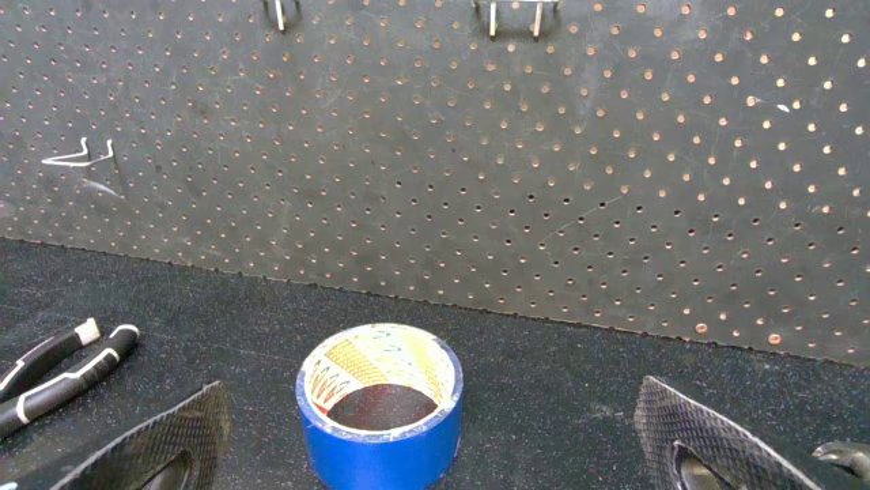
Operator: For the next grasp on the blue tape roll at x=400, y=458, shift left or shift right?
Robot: Left.
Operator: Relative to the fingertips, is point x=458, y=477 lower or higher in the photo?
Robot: Lower.
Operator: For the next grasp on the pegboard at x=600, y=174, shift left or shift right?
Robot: Right.
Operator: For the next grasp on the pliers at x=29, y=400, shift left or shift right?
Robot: Left.
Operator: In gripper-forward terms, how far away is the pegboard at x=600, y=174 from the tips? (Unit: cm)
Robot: 23.0 centimetres.
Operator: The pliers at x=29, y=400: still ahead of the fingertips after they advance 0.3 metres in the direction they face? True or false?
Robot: False.
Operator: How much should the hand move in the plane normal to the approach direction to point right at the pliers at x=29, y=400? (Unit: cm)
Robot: Left 25.0 centimetres, down 13.6 centimetres.
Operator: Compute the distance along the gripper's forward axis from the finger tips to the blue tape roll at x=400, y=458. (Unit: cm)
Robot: 7.2 centimetres.
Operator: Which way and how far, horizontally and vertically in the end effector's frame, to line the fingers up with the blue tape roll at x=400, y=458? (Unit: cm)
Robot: Left 1.8 centimetres, down 12.2 centimetres.
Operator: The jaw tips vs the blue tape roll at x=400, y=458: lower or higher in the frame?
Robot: Higher.
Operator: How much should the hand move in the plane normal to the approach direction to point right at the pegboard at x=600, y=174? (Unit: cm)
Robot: Right 11.4 centimetres, down 2.9 centimetres.
